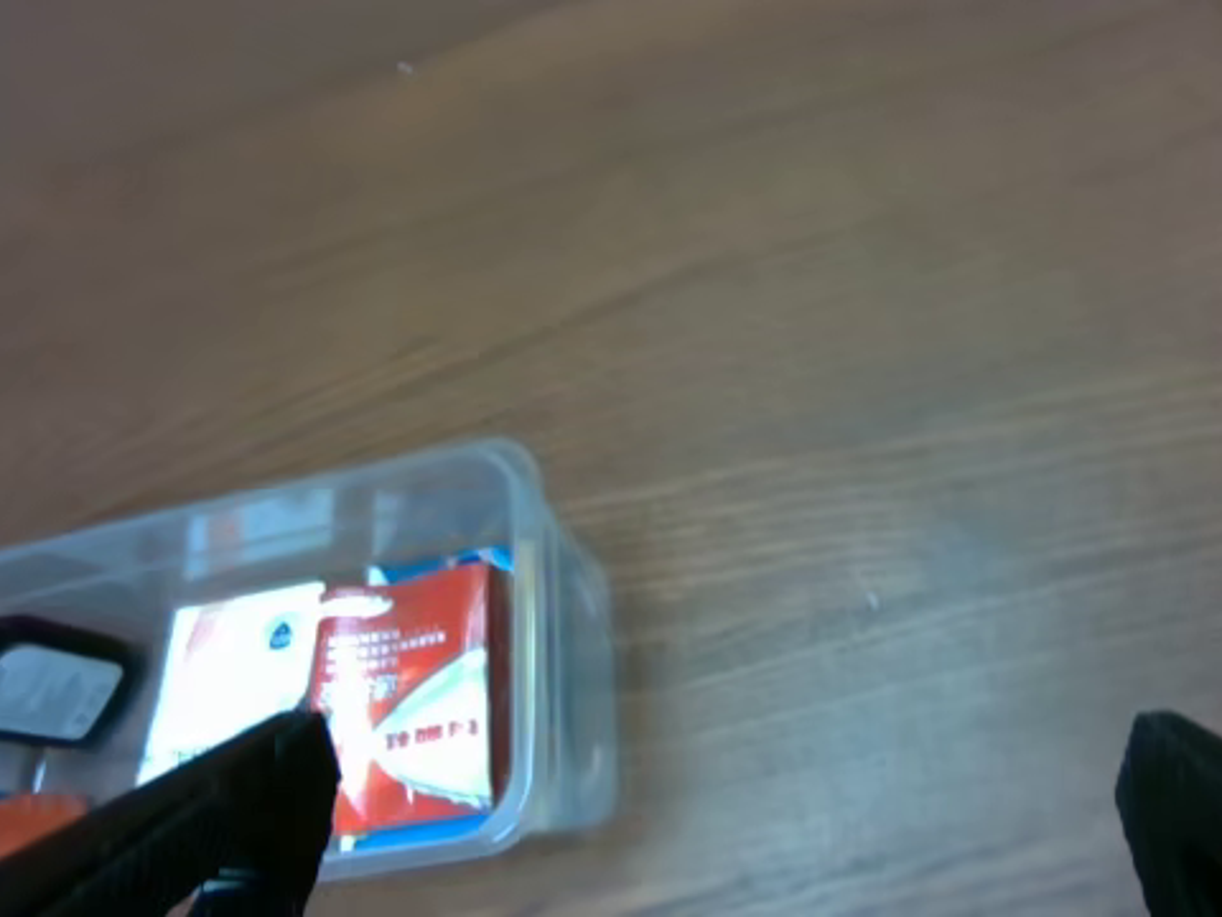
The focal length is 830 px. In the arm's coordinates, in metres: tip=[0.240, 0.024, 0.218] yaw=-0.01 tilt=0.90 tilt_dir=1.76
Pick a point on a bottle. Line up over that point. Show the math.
Bottle: pixel (24, 678)
Spot straight below the gripper: (868, 821)
Offset right in the picture ≈ -0.354 m
Offset up in the picture ≈ 0.053 m
Picture right, in the arm's axes = (cos(yaw), sin(yaw)) = (cos(-0.01), sin(-0.01)) = (1.000, -0.010)
Picture up, in the arm's axes = (-sin(yaw), cos(yaw)) = (0.010, 1.000)
Move = offset right × picture right + offset up × picture up = -0.354 × (1.000, -0.010) + 0.053 × (0.010, 1.000) = (-0.353, 0.057) m
New position = tip + move = (0.240, 0.024) + (-0.353, 0.057) = (-0.113, 0.081) m
Length of the move = √((-0.353)² + 0.057²) = 0.358 m
Lined up before moving (within 0.02 m)? 0.358 ≥ 0.02, so no
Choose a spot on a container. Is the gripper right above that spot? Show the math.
Container: pixel (444, 500)
Spot straight below the gripper: (868, 821)
Offset right in the picture ≈ -0.153 m
Offset up in the picture ≈ 0.114 m
Picture right, in the arm's axes = (cos(yaw), sin(yaw)) = (cos(-0.01), sin(-0.01)) = (1.000, -0.010)
Picture up, in the arm's axes = (-sin(yaw), cos(yaw)) = (0.010, 1.000)
Move = offset right × picture right + offset up × picture up = -0.153 × (1.000, -0.010) + 0.114 × (0.010, 1.000) = (-0.152, 0.116) m
New position = tip + move = (0.240, 0.024) + (-0.152, 0.116) = (0.088, 0.140) m
Length of the move = √((-0.152)² + 0.116²) = 0.191 m
Lined up (within 0.02 m)? 0.191 ≥ 0.02, so no
